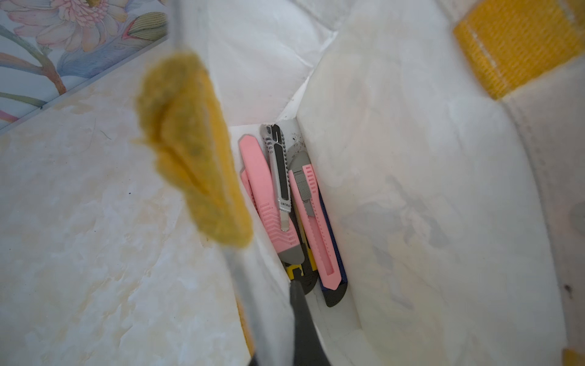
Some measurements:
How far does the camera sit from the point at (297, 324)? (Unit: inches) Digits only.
2.7
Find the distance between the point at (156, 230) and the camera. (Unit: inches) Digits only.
10.4
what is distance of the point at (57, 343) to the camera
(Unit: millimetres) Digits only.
240
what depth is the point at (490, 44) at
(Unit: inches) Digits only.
3.3
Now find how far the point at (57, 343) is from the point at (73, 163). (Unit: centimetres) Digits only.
20.2
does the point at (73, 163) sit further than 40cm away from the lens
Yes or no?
No
